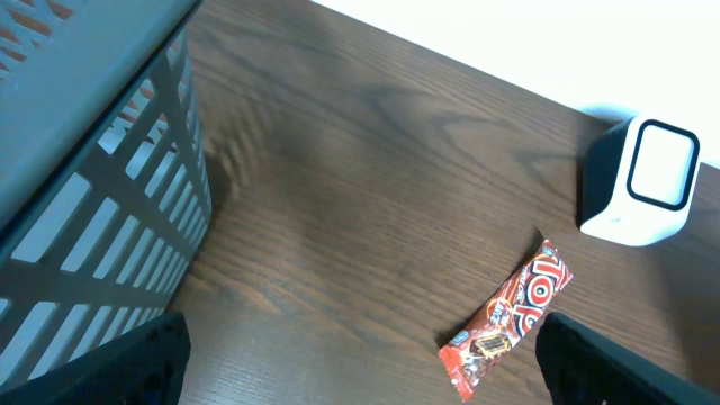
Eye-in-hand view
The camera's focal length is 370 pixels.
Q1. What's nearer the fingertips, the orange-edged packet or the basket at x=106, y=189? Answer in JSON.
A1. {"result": "basket"}

